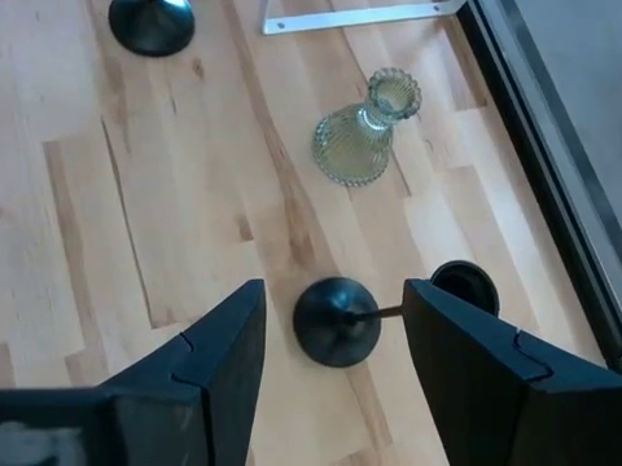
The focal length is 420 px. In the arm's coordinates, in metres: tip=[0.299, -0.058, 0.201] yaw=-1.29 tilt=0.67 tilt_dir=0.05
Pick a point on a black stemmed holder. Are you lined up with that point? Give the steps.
Black stemmed holder: at (152, 23)
Spot straight below the gripper: (265, 338)
Gap right in the image ≈ -0.100 m
Gap up in the image ≈ 0.243 m
Image right, in the arm's axes = (cos(yaw), sin(yaw)) = (cos(-1.29), sin(-1.29)) = (0.277, -0.961)
Image up, in the arm's axes = (-sin(yaw), cos(yaw)) = (0.961, 0.277)
Move = gap right × image right + gap up × image up = -0.100 × (0.277, -0.961) + 0.243 × (0.961, 0.277) = (0.206, 0.163) m
Target = tip + move = (0.299, -0.058) + (0.206, 0.163) = (0.505, 0.105) m
Length of the move = √(0.206² + 0.163²) = 0.263 m
Lined up (within 0.02 m)? 0.263 ≥ 0.02, so no
